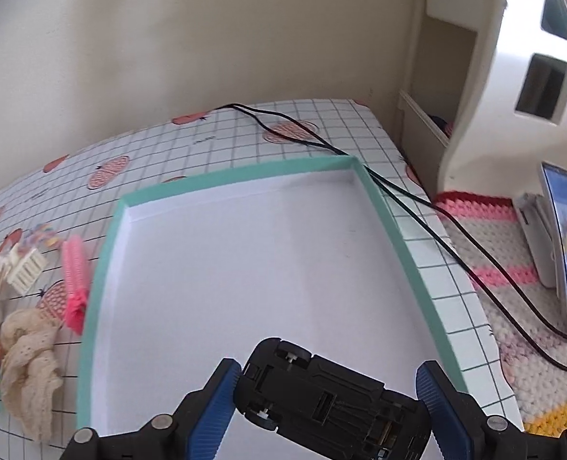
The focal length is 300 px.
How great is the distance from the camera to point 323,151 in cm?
33.5

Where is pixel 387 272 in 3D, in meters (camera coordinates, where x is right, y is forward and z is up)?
(0.077, 0.210, -0.031)

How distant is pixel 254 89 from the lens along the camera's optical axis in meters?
0.485

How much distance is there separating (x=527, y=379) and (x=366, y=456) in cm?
16.9

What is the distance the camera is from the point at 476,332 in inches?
6.76

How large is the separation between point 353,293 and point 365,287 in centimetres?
1.1

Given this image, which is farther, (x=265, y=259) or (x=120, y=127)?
(x=120, y=127)

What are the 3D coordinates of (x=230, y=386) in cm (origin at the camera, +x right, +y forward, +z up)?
(-2.1, 9.5, -5.5)

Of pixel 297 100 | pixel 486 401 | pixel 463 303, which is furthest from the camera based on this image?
pixel 297 100

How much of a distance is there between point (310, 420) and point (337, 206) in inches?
7.89

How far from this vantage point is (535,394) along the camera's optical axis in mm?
132

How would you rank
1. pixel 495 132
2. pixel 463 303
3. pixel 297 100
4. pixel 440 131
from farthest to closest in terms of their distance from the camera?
pixel 297 100, pixel 440 131, pixel 495 132, pixel 463 303

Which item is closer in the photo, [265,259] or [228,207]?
[265,259]

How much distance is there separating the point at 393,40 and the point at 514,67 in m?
0.307

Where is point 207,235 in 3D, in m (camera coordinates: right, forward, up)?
(-0.065, 0.251, -0.003)

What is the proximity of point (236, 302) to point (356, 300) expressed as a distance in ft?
0.279

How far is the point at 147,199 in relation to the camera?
0.269 m

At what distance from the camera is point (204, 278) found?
0.220m

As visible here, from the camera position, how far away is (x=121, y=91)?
446 mm

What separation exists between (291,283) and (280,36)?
0.420 m

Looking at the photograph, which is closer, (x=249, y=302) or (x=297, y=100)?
(x=249, y=302)

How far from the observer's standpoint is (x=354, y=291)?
202mm

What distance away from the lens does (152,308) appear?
206 millimetres
